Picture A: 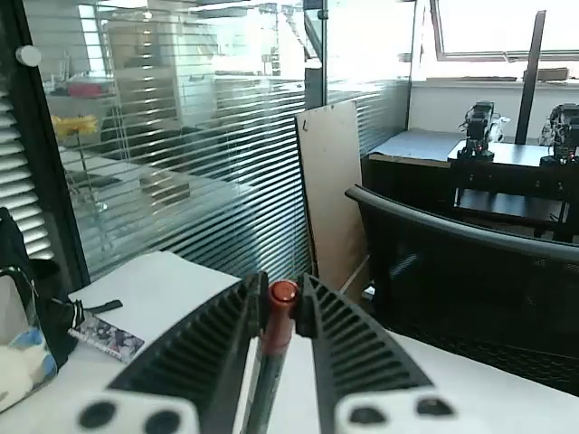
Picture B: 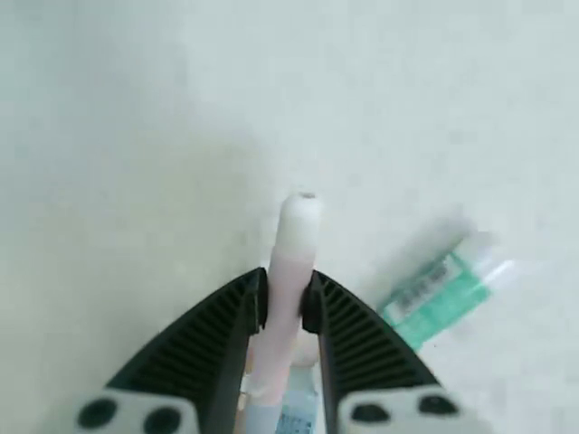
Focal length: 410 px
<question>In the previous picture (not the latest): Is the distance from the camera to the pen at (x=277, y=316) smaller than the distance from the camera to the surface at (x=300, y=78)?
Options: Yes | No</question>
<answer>Yes</answer>
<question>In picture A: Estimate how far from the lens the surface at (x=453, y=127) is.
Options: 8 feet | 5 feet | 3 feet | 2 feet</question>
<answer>8 feet</answer>
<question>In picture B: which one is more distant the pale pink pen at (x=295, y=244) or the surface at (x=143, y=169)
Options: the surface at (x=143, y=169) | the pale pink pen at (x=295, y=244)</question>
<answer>the surface at (x=143, y=169)</answer>
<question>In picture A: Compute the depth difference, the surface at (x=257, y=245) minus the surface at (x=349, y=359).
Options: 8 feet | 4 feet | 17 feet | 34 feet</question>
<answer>4 feet</answer>
